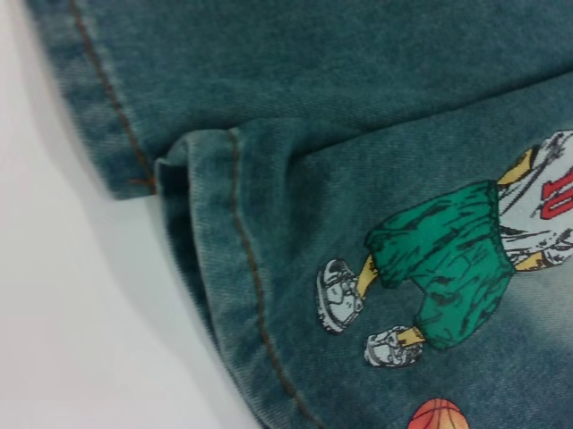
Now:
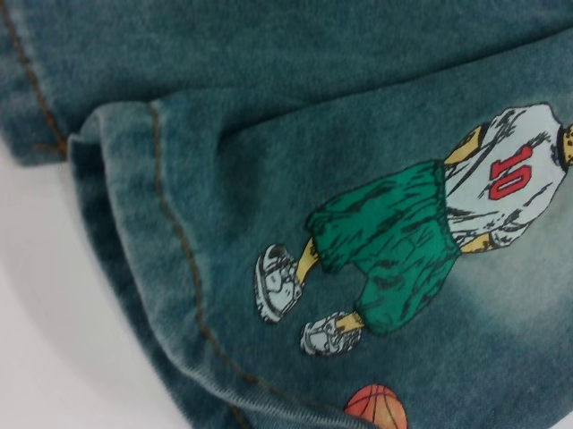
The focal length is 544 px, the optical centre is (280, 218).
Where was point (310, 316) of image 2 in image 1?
[372, 329]
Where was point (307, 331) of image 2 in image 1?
[370, 342]
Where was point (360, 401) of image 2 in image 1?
[425, 414]
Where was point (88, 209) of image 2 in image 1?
[171, 225]
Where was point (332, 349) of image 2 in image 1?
[395, 362]
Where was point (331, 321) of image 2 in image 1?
[393, 334]
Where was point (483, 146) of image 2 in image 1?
[534, 167]
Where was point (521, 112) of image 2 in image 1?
[569, 134]
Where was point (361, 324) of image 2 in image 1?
[421, 339]
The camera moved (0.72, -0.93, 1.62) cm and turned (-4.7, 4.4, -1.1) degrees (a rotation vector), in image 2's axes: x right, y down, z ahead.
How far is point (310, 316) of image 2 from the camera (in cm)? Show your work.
In image 1: (372, 329)
Lens distortion: small
With the camera's turn undone = (372, 329) rotated by (4.7, -4.4, 1.1) degrees = (327, 284)
Parallax in y = 284 - 316 = -32 px
Pixels from centre = 284 - 218 = 66 px
Depth = (focal length * move down - pixels from centre * move ahead) / parallax = (544 * (-0.93) - 66 * 1.62) / (-32) = (-505.92 - 106.92) / (-32) = -612.84 / (-32) = 19.2 cm
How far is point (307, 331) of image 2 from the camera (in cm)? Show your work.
In image 1: (370, 342)
Lens distortion: small
With the camera's turn undone = (370, 342) rotated by (4.7, -4.4, 1.1) degrees = (325, 296)
Parallax in y = 296 - 331 = -35 px
Pixels from centre = 296 - 218 = 78 px
Depth = (focal length * move down - pixels from centre * move ahead) / parallax = (544 * (-0.93) - 78 * 1.62) / (-35) = (-505.92 - 126.36) / (-35) = -632.28 / (-35) = 18.1 cm
